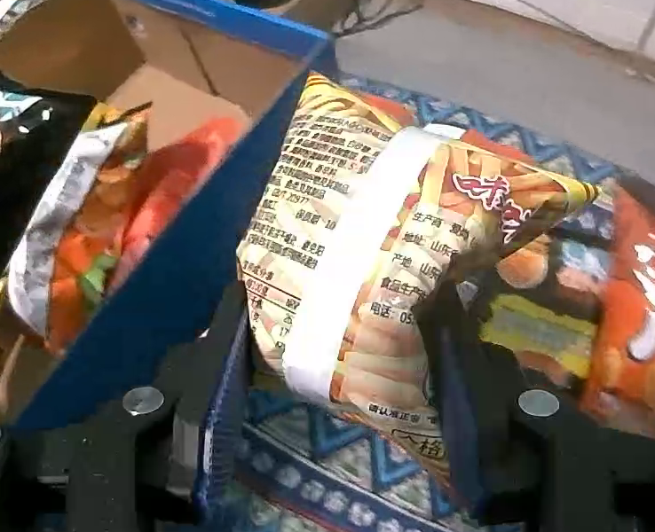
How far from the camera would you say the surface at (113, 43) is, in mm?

392 mm

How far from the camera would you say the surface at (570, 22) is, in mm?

799 mm

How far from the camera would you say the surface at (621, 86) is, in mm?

787 mm

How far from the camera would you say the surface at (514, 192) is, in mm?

103 mm

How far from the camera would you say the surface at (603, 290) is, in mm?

262 mm

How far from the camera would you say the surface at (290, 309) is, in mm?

100 mm

